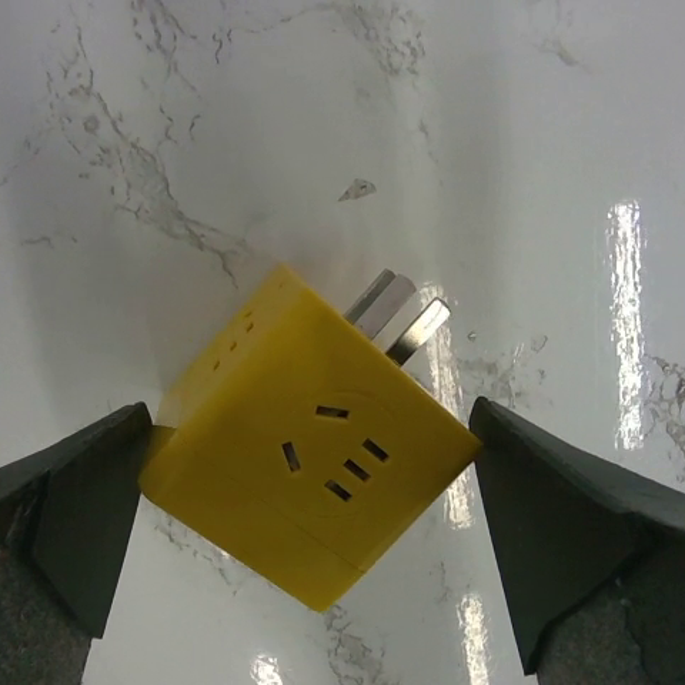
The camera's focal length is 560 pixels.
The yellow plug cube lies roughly 2.6cm from the fingertips.
